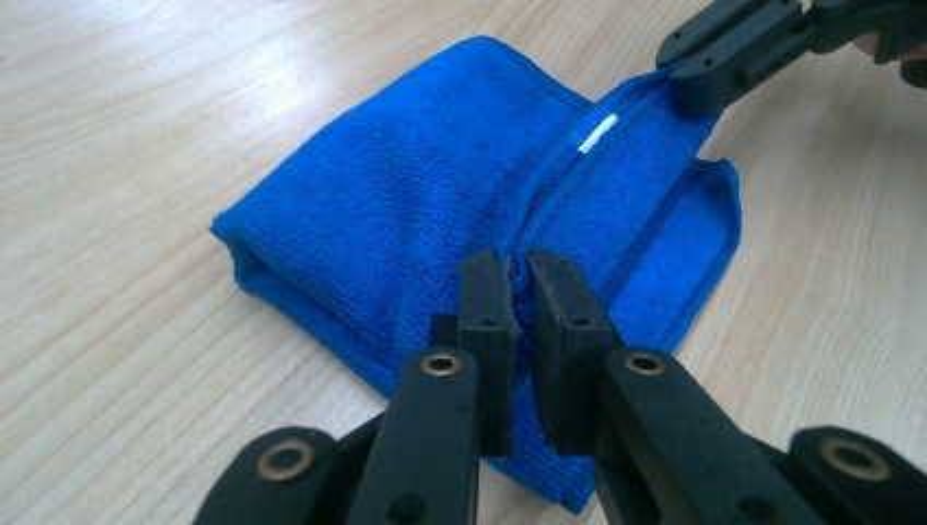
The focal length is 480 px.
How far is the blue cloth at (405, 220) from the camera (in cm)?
17.0
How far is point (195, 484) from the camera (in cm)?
12.7
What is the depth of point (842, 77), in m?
0.259
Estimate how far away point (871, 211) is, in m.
0.203
